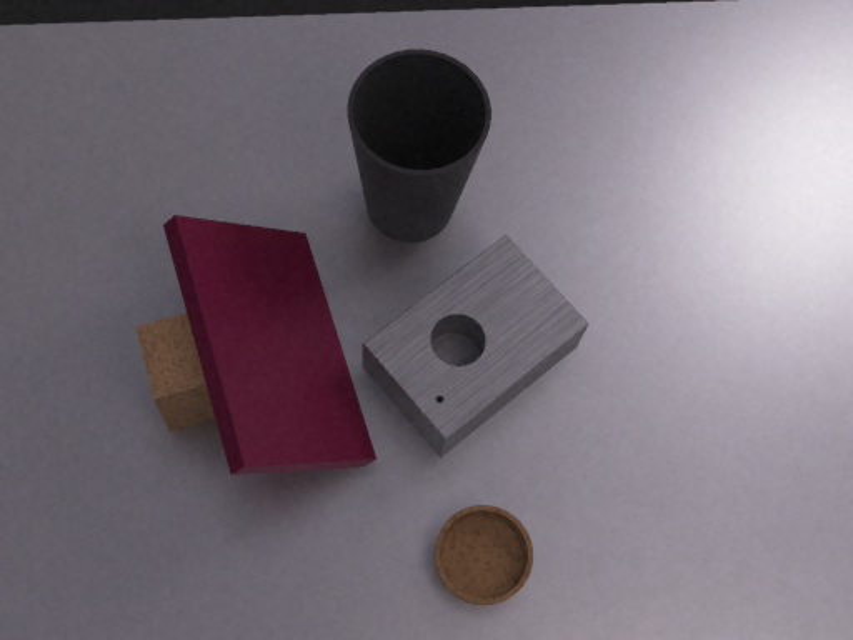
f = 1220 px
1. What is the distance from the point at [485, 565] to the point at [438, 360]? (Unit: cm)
12
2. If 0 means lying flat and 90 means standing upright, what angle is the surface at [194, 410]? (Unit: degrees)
90
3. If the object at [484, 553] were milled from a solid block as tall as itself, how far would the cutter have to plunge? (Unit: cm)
1
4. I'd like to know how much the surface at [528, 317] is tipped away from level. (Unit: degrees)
0
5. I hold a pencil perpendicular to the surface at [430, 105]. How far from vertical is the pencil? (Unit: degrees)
84
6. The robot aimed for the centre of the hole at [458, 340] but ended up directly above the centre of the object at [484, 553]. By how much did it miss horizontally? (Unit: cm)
12
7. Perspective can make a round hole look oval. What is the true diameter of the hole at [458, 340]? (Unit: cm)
3
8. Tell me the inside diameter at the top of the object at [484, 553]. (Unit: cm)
5
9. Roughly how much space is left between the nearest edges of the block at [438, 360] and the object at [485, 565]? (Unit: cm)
3
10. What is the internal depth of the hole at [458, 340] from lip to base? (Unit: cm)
3
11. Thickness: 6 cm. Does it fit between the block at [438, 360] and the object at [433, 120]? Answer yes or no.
no
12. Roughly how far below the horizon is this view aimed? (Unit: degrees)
69
